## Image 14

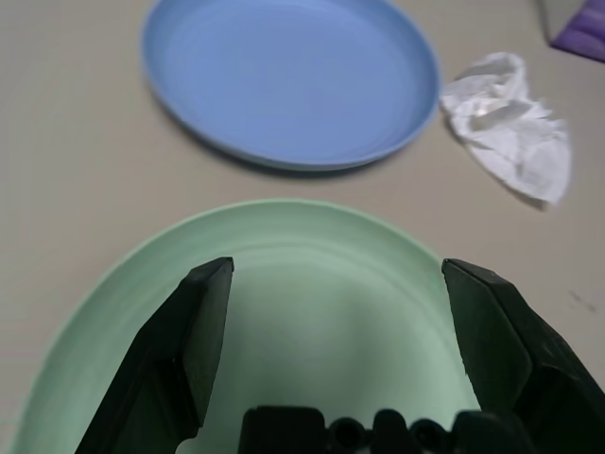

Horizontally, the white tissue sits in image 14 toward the right.
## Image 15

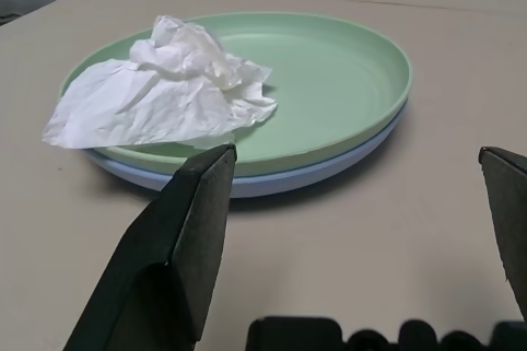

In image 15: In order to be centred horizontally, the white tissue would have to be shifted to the right.
